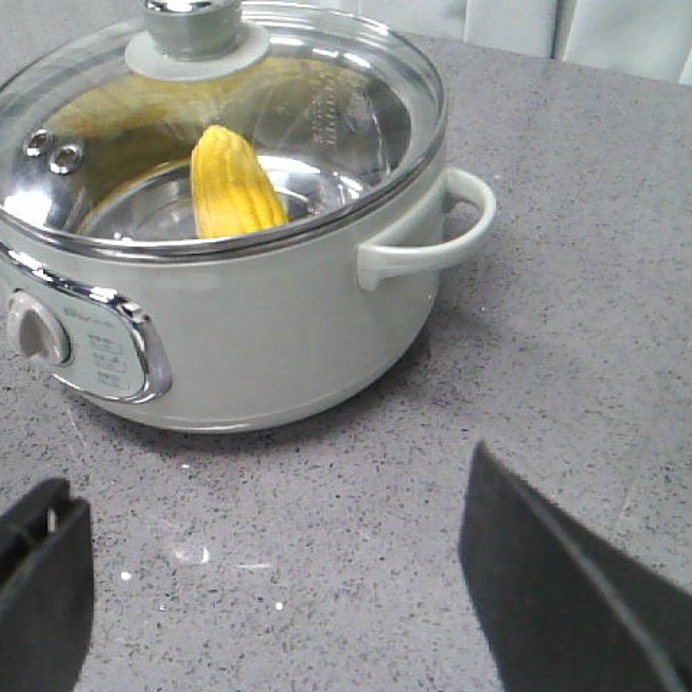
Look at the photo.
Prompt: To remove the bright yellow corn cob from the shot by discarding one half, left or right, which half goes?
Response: left

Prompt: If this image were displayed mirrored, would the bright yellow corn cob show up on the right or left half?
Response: right

